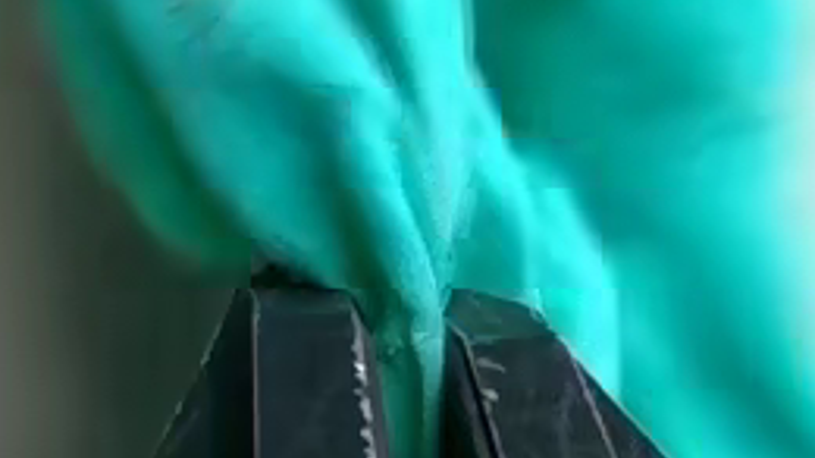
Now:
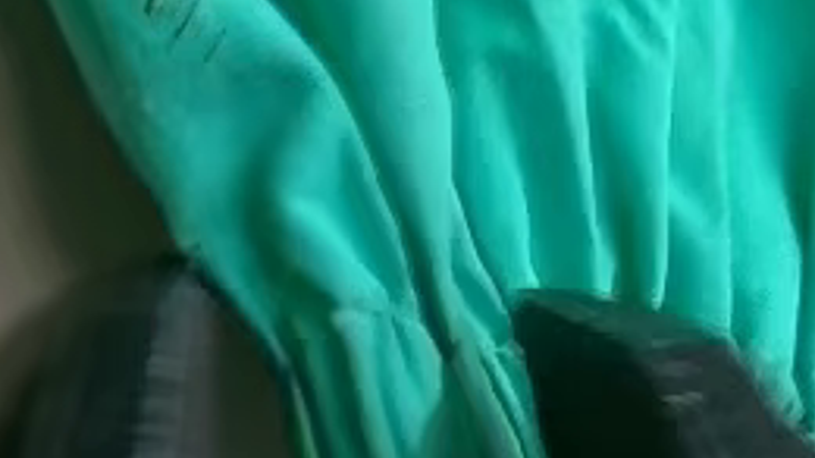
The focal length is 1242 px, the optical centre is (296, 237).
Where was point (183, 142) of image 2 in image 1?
moved
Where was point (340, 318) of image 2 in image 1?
moved
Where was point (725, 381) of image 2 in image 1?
on the gripper
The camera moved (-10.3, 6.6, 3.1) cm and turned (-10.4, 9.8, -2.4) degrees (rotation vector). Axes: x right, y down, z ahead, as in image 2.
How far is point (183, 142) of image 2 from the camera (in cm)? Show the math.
Match in image 1: it moved, so can't triangulate
Depth by eye ≈ 9.2 cm
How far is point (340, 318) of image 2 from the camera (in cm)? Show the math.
Match in image 1: it moved, so can't triangulate
Depth by eye ≈ 9.3 cm
